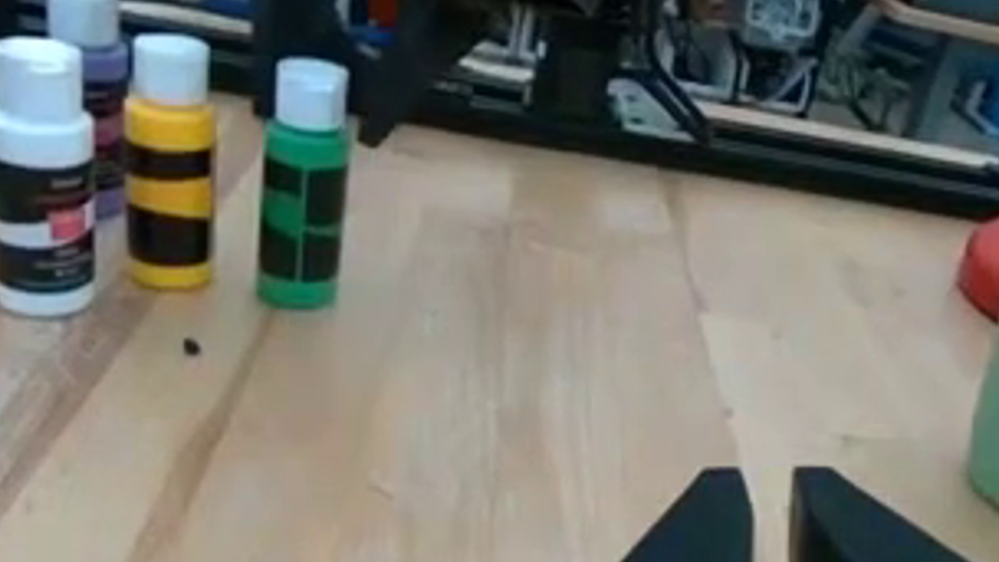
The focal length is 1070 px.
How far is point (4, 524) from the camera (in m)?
0.31
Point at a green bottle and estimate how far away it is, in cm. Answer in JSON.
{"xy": [300, 188], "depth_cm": 42.6}
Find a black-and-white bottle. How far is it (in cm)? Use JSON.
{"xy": [37, 175], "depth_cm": 37.2}
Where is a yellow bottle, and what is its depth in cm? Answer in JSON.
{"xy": [172, 159], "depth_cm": 41.3}
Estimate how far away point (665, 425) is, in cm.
42.9
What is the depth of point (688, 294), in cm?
54.3
